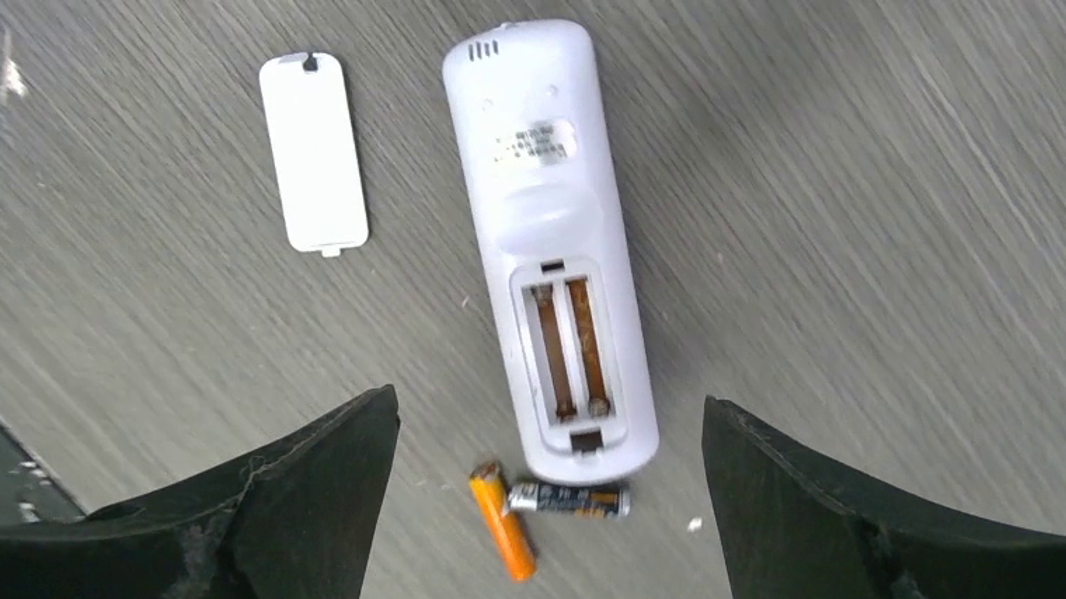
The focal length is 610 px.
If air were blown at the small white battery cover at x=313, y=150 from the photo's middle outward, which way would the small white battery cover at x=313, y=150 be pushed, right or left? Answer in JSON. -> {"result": "left"}
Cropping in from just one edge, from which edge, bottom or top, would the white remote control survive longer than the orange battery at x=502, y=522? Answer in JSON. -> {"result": "bottom"}
